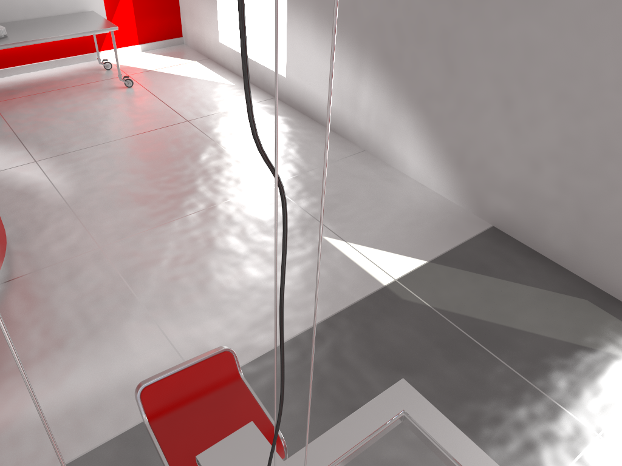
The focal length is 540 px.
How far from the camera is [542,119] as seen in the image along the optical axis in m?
3.64

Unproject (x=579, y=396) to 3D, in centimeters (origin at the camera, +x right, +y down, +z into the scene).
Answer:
(150, 92, 301)

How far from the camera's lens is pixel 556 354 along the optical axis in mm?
3255

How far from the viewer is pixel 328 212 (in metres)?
4.35

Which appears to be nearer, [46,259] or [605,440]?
[605,440]

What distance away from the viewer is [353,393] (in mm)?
2967

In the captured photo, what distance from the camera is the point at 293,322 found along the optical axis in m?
3.37

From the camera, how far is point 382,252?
13.0ft

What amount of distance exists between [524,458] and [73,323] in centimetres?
265

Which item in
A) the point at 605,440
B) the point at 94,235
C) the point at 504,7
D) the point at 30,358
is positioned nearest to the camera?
the point at 605,440

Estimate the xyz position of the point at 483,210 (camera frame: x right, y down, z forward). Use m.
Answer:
(1.39, -0.18, 4.32)

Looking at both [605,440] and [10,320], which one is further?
[10,320]

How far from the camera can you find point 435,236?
415 centimetres

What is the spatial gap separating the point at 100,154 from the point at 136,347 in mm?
2439

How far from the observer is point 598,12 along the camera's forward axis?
10.3 feet

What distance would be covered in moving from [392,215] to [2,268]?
2863mm

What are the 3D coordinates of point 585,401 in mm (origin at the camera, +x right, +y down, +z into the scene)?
(1520, 938, 2986)

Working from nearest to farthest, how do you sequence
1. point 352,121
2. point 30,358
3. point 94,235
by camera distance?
1. point 30,358
2. point 94,235
3. point 352,121

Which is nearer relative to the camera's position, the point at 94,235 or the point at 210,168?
the point at 94,235

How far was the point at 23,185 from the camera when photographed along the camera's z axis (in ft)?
14.7

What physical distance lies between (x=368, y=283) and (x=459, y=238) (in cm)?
92

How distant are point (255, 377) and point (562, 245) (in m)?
2.39

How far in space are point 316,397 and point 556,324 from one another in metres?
1.65
